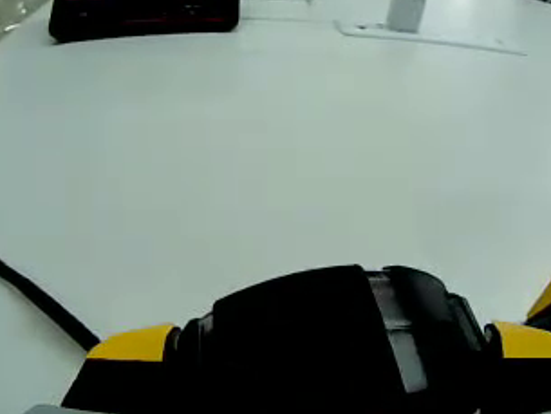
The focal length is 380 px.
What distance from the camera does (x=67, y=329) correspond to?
0.136 metres

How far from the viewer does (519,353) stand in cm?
7.9

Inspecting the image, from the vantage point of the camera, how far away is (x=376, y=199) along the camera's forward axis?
0.225 meters

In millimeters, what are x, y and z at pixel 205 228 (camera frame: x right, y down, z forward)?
(-38, 12, 203)

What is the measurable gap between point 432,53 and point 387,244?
32.2 centimetres

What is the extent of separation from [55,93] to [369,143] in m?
0.276

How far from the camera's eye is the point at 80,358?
0.144 metres

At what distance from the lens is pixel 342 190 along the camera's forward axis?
9.03 inches

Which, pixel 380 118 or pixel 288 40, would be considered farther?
pixel 288 40

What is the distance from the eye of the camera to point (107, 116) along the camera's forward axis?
0.271 meters

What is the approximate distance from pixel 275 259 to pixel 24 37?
0.464 meters

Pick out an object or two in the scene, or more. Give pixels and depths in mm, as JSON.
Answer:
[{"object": "case", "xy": [318, 384], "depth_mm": 76}]

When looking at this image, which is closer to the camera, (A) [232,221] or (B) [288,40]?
(A) [232,221]

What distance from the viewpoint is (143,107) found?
28.2cm

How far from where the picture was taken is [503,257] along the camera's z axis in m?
0.193

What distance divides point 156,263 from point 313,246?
0.081 metres

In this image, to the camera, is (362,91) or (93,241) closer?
(93,241)

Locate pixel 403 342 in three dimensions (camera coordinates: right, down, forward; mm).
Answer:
(27, 31, 79)
